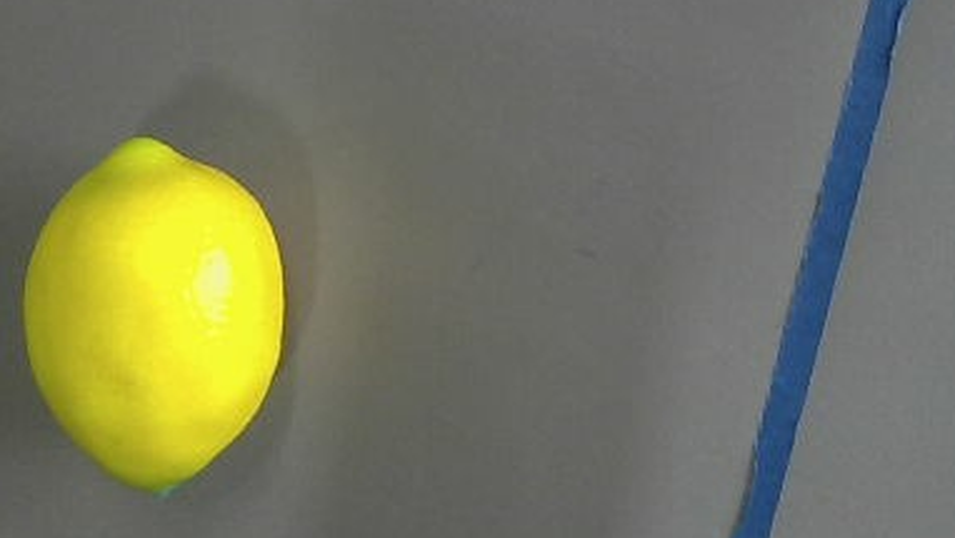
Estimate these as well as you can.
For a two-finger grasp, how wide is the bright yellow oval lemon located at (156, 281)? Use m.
Looks like 0.072 m.

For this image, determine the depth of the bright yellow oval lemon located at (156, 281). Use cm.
About 28.6 cm.

